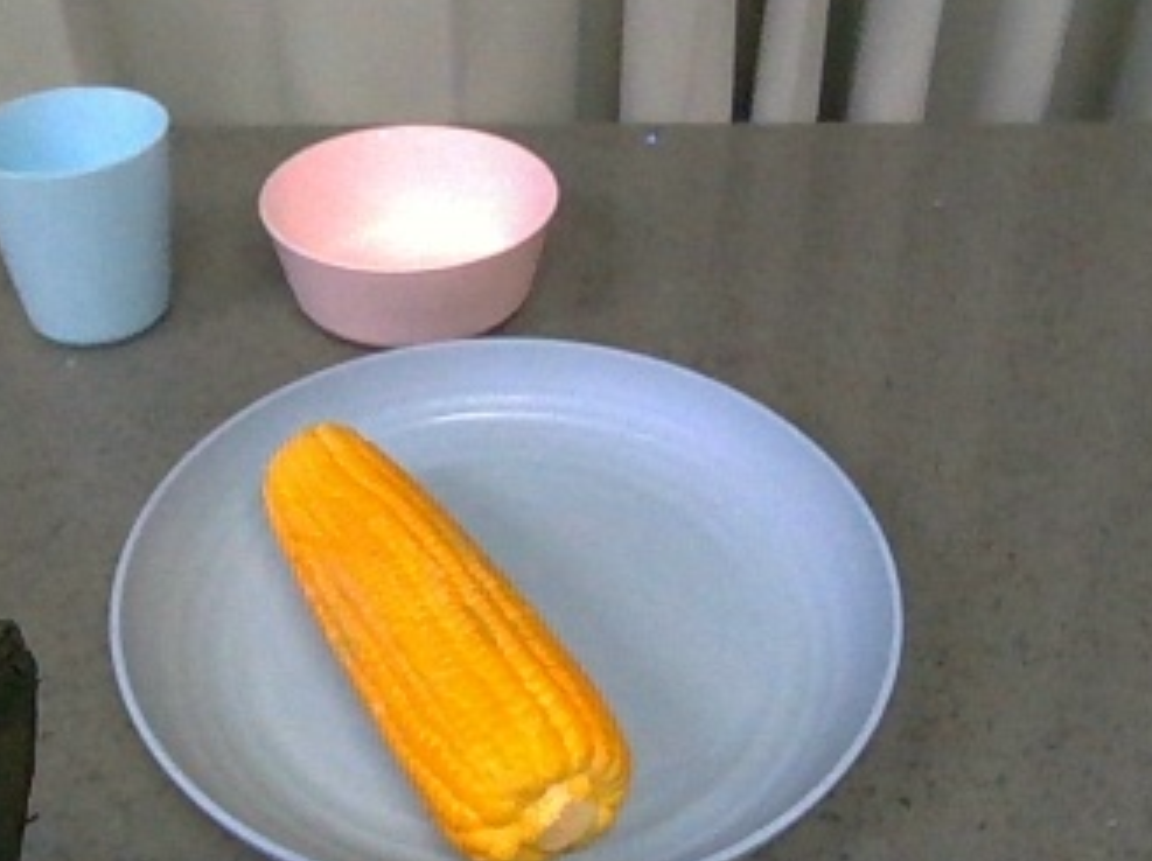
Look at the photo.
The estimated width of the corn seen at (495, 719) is 0.048 m.
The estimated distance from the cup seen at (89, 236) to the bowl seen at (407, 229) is 0.146 m.
